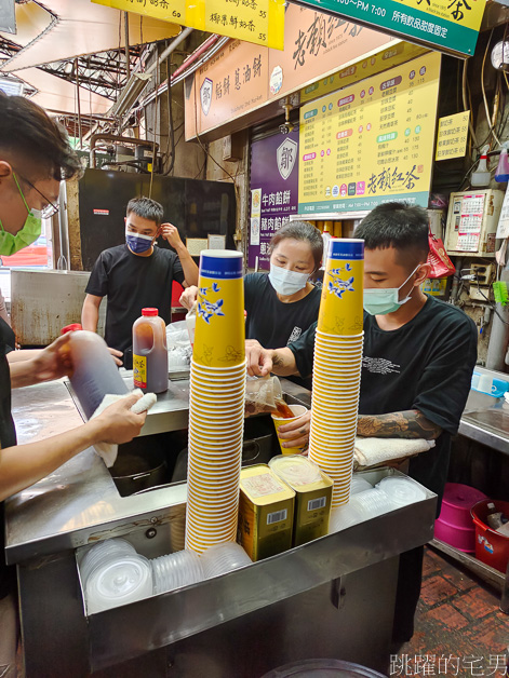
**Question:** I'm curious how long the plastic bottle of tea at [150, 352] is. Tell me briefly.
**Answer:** 0.23 m, roughly.

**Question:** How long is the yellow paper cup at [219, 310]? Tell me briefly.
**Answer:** Best guess, 0.18 m.

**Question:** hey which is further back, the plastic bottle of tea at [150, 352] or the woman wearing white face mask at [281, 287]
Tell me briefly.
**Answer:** Probably the woman wearing white face mask.

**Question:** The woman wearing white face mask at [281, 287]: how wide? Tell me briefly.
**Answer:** About 0.49 m across.

